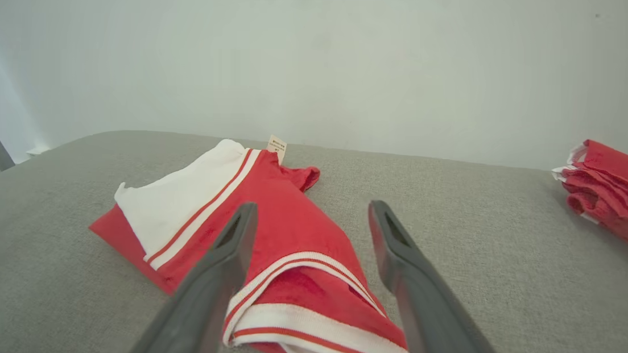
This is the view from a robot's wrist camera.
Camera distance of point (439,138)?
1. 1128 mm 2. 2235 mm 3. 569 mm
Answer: 3.
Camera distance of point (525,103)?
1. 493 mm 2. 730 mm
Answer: 1.
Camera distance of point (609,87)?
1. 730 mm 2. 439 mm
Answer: 2.
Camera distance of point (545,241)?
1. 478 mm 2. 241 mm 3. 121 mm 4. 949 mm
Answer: 2.
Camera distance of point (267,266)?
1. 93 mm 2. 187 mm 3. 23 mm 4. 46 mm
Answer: 2.
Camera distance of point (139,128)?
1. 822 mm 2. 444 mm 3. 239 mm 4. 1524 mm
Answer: 1.
